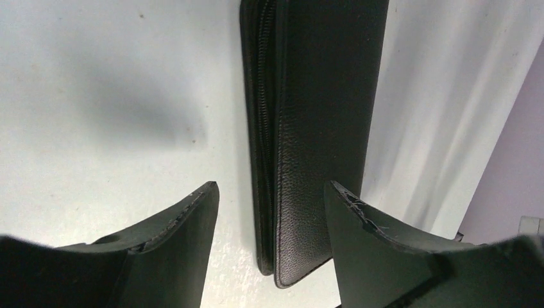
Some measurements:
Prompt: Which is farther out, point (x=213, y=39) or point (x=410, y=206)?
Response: Point (x=410, y=206) is farther.

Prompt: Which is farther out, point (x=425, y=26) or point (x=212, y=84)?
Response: Point (x=425, y=26) is farther.

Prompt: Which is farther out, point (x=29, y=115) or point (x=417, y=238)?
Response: Point (x=29, y=115) is farther.

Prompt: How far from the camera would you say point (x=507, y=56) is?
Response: 43.6 centimeters or so.

